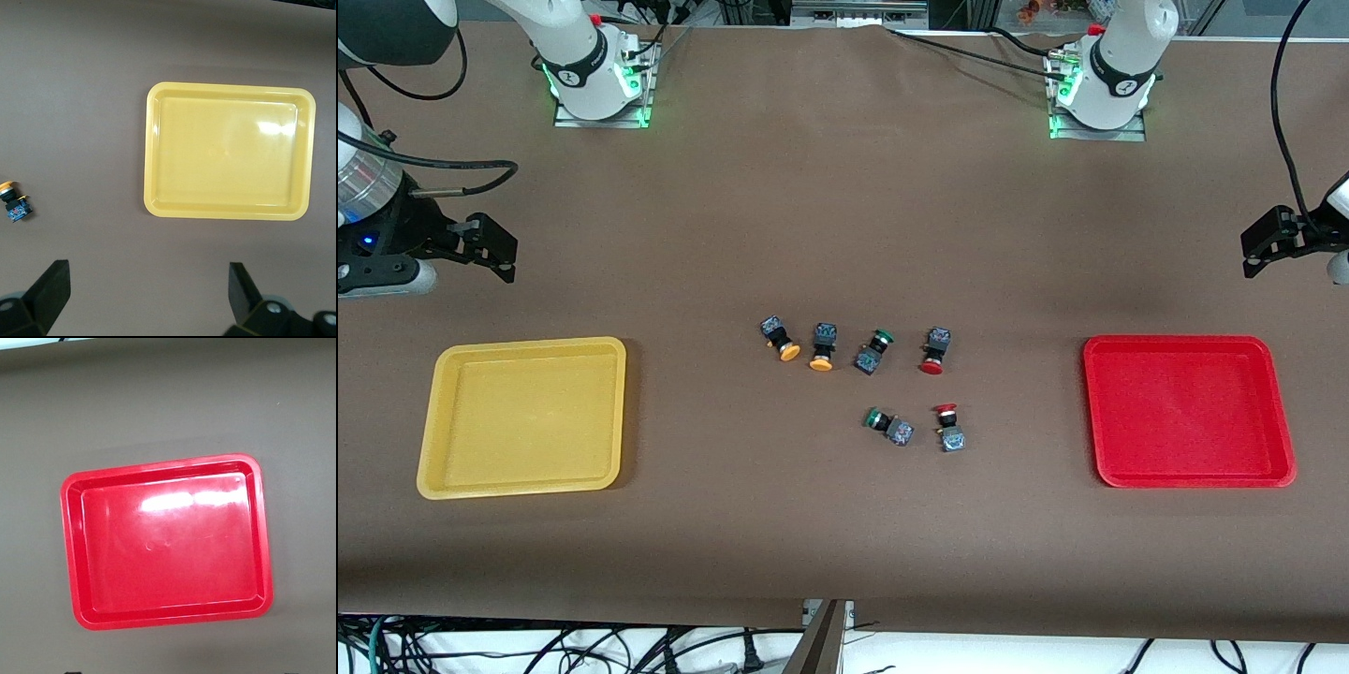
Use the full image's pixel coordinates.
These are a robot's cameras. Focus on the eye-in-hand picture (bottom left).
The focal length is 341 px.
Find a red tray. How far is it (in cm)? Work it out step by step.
Location: (168, 540)
Opposite edges: (66, 553), (268, 533)
Apparent size = sqrt((268 - 66)^2 + (553 - 533)^2) = 203 px
Physical size: about 33.2 cm
Depth = focal length * physical size / apparent size = 341 * 33.2 / 203 = 55.8 cm
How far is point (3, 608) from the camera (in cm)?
60.5
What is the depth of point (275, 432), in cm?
55.7
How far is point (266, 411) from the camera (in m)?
0.56
